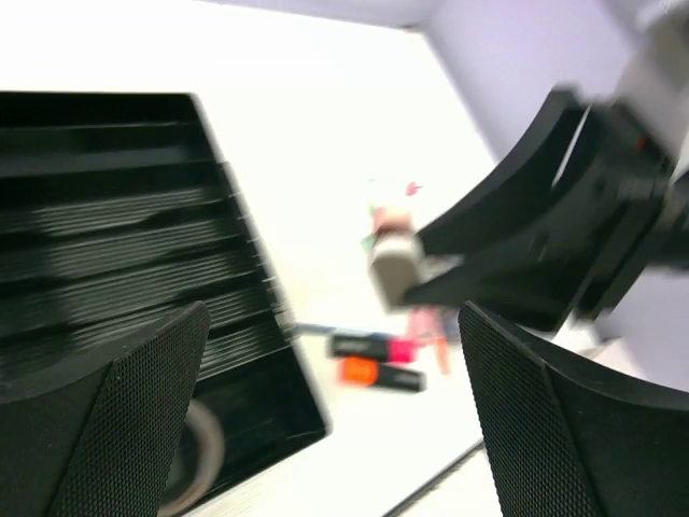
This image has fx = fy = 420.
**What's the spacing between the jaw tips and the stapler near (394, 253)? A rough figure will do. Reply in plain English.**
The distance separating the stapler near (394, 253) from the fingertips is 0.07 m.

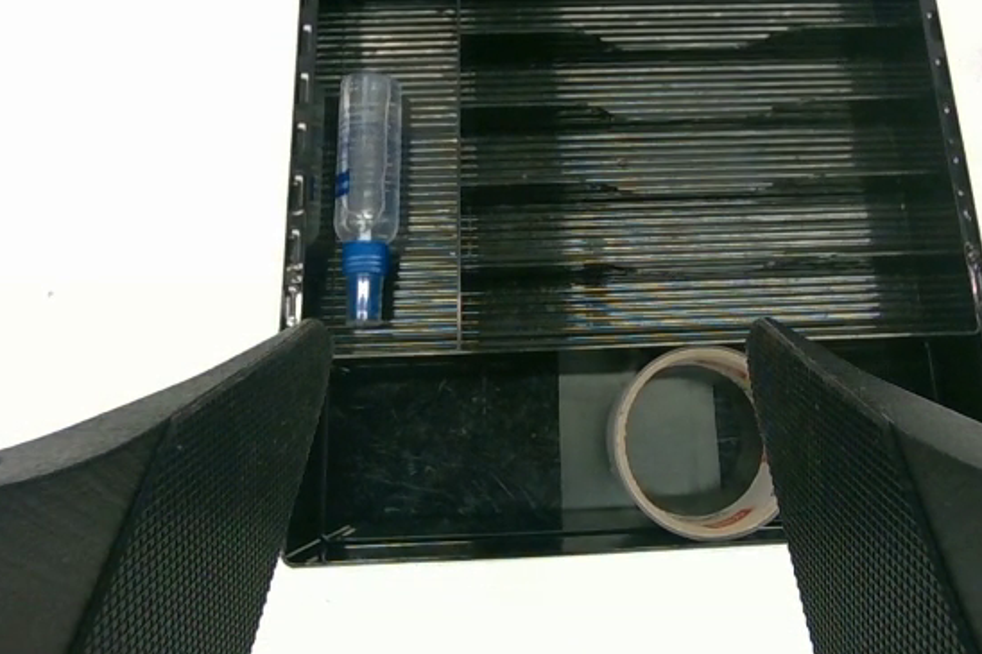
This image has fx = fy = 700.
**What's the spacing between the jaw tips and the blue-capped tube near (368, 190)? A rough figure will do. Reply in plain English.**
The distance separating the blue-capped tube near (368, 190) from the fingertips is 0.23 m.

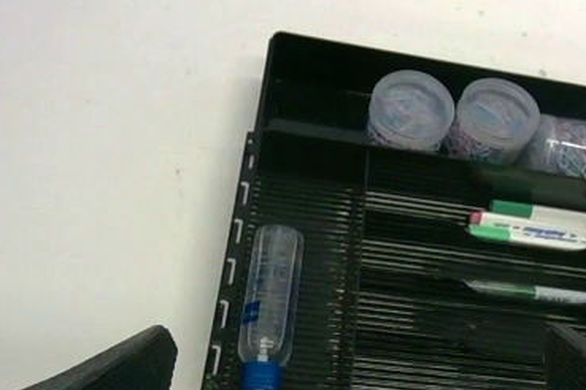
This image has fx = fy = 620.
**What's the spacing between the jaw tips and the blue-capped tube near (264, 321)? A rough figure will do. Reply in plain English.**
The distance separating the blue-capped tube near (264, 321) from the fingertips is 0.23 m.

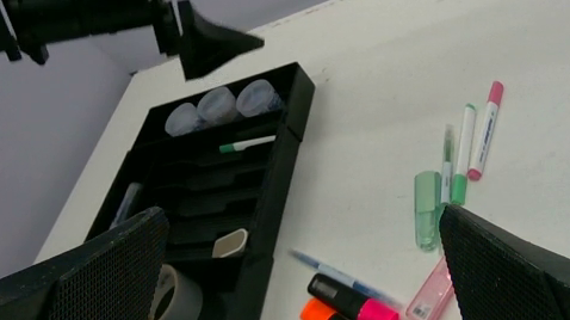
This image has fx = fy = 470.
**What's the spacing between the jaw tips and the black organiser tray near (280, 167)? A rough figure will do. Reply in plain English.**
The distance separating the black organiser tray near (280, 167) from the fingertips is 0.43 m.

